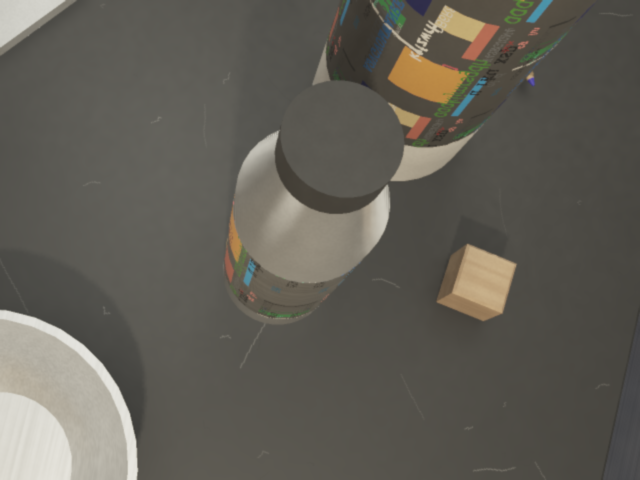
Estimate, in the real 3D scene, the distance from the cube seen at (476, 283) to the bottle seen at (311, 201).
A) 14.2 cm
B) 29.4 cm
A

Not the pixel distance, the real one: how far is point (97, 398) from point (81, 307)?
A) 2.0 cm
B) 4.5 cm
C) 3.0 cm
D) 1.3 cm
B

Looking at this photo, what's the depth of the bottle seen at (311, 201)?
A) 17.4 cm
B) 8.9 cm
A

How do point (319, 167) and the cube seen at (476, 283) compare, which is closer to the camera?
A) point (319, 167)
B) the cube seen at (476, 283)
A

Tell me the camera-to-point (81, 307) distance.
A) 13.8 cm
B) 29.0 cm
B

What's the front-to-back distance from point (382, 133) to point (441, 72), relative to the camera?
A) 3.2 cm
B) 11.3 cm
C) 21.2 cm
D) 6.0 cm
D

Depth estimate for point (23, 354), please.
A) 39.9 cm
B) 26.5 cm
B

